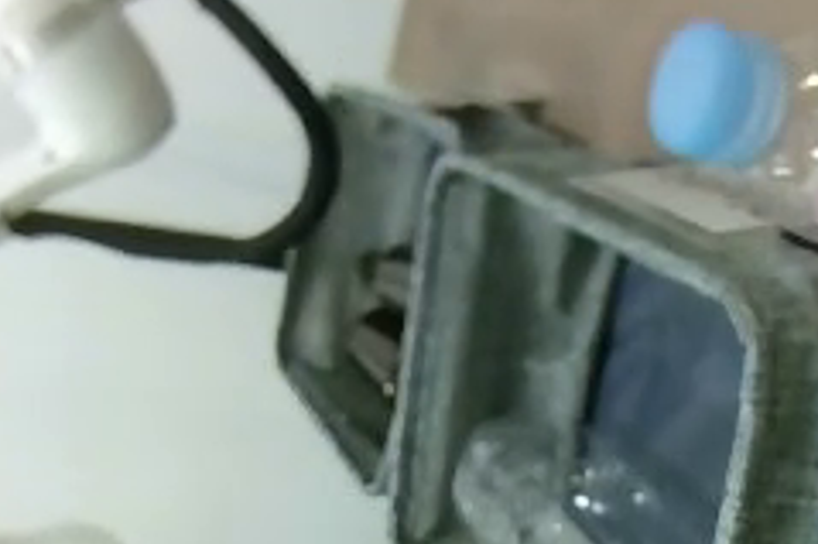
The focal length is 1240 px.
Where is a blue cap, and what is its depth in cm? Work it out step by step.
Location: (717, 80)
Opposite edges: (699, 158), (736, 33)
Size in pixels = sqrt((736 - 699)^2 + (158 - 33)^2) = 130 px
Real size: about 3.0 cm
Depth = focal length * real size / size in pixels = 1240 * 3.0 / 130 = 28.6 cm
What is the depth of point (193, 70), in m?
1.408
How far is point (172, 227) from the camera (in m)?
1.386
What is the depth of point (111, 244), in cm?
135.4
